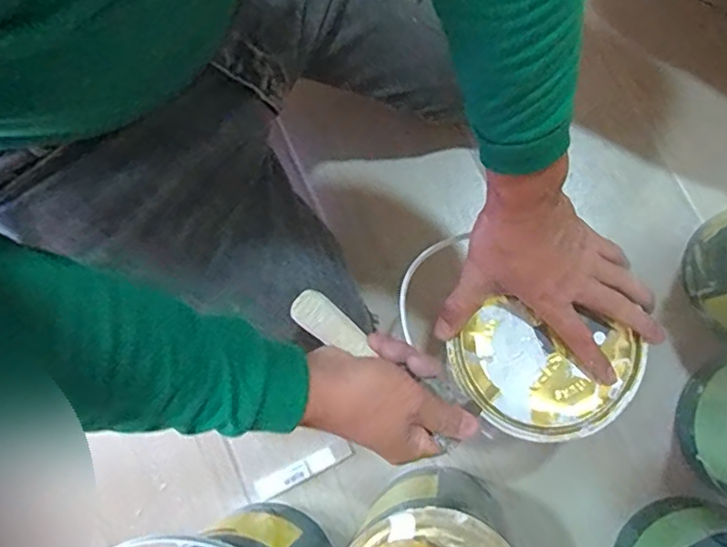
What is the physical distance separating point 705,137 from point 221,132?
56.0 cm

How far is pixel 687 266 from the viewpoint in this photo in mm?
636

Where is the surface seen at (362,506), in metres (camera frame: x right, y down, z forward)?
(0.003, 0.255, 0.675)

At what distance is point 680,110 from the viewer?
679 mm

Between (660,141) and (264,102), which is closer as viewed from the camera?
(264,102)

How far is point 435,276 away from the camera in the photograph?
0.689 metres

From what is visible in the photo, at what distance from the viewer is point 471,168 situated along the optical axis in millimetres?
715

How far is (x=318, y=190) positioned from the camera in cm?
73.3

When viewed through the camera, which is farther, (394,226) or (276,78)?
(394,226)

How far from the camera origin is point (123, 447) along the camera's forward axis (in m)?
0.731

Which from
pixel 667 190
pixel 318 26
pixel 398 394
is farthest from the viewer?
pixel 667 190

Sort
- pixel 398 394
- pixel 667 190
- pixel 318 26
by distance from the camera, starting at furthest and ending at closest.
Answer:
pixel 667 190 > pixel 318 26 > pixel 398 394

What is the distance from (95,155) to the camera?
46.0cm

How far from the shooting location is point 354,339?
0.469 meters

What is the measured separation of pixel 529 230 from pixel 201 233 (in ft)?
0.838

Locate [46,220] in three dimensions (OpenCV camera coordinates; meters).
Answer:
(-0.218, -0.038, 0.452)

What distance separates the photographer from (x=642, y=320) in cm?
45.3

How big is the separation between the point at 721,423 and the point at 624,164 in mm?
317

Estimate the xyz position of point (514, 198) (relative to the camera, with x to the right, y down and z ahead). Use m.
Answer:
(0.107, -0.053, 0.410)

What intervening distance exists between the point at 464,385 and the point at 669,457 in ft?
1.060

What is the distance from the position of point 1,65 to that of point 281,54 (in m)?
0.229

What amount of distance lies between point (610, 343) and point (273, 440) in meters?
0.401

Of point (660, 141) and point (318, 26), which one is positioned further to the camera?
point (660, 141)
